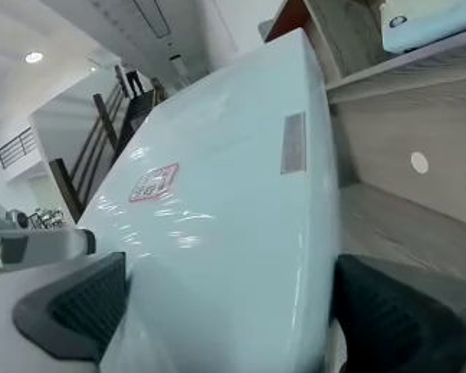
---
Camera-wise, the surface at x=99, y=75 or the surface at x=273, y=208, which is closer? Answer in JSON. {"estimate": "surface at x=273, y=208"}
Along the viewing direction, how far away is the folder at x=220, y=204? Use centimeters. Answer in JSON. {"estimate_cm": 9.8}
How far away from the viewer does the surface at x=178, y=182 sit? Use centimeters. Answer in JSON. {"estimate_cm": 11.8}
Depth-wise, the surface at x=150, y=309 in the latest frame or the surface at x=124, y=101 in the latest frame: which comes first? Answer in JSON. {"estimate": "surface at x=150, y=309 in the latest frame"}
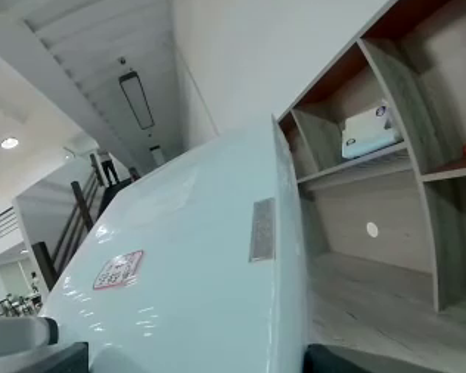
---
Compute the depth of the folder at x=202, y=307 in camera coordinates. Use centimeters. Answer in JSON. {"estimate_cm": 7.8}
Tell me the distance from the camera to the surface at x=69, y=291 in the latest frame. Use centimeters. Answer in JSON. {"estimate_cm": 11.4}
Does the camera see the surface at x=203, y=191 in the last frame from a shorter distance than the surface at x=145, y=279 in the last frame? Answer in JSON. {"estimate": false}
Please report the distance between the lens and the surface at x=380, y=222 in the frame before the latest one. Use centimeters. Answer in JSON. {"estimate_cm": 46.7}
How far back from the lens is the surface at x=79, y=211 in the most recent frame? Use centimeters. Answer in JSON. {"estimate_cm": 402.3}
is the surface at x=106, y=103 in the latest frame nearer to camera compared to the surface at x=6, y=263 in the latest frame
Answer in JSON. {"estimate": true}
